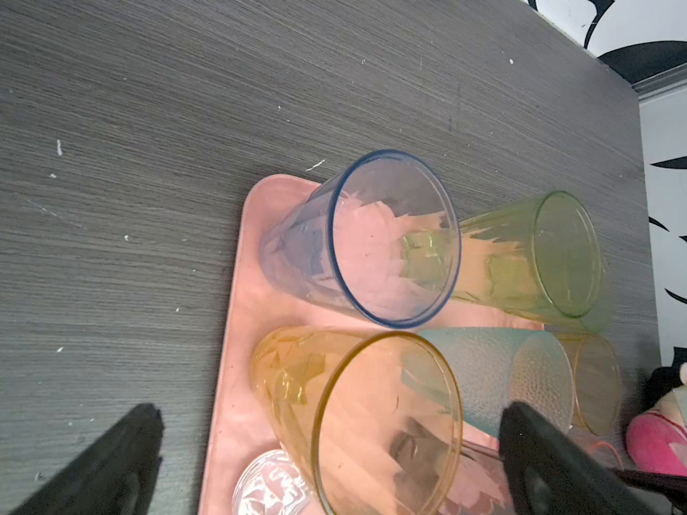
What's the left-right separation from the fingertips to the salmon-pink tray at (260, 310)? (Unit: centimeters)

Just about 5.0 centimeters to the left.

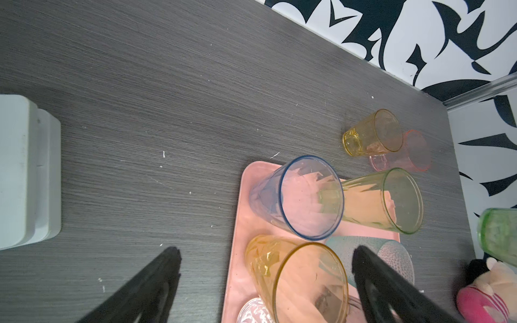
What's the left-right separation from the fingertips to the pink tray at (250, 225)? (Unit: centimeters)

Just about 2.1 centimeters to the left.

